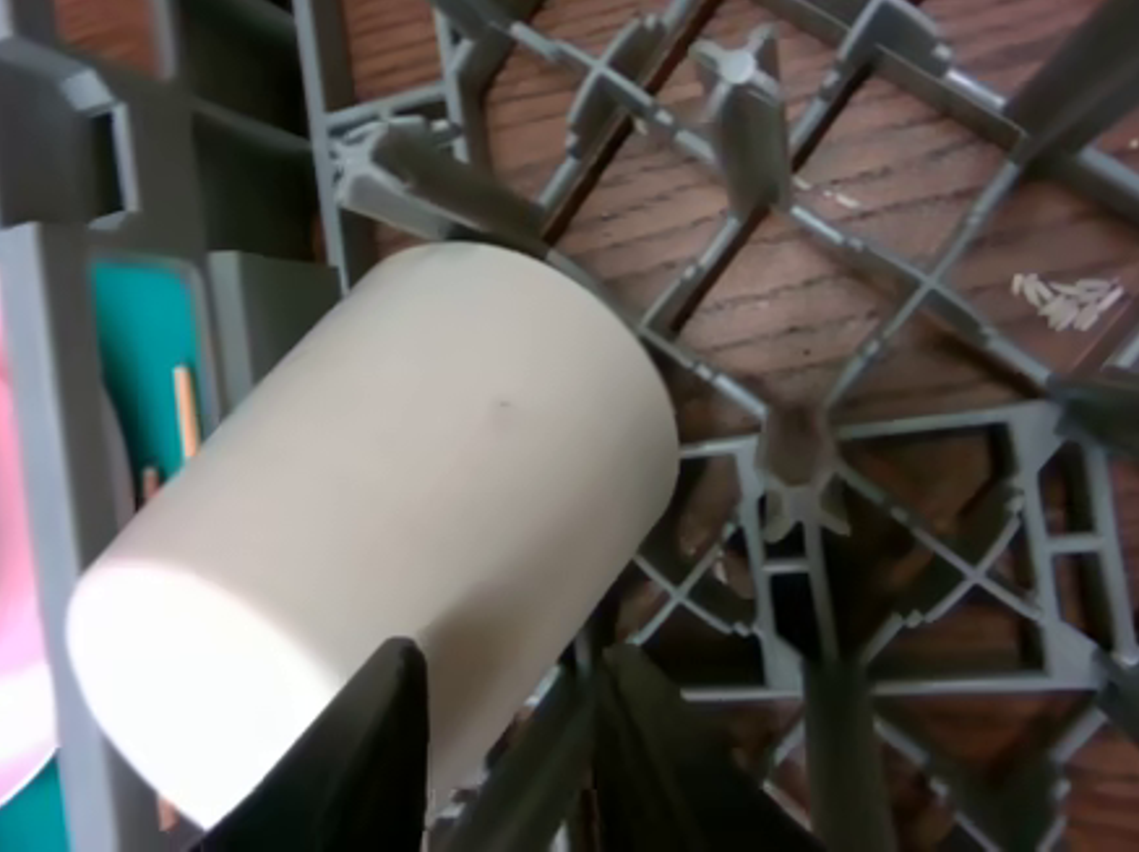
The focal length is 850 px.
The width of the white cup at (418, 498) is 0.060 m.
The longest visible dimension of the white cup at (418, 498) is 0.097 m.
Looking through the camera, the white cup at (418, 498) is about 0.114 m away.
